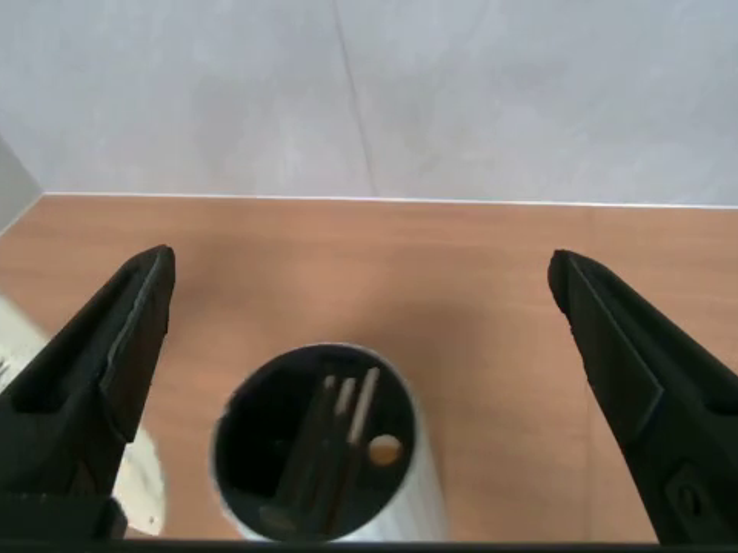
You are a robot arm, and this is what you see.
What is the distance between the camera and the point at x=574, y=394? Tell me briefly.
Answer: Estimated at 553 millimeters.
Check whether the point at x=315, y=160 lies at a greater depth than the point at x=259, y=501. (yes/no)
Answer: yes
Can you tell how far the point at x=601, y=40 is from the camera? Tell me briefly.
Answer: Maybe 576 millimeters.
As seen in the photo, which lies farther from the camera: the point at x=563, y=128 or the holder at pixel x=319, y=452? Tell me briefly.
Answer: Farther: the point at x=563, y=128
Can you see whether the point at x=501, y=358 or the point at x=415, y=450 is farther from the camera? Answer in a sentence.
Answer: The point at x=501, y=358 is further.
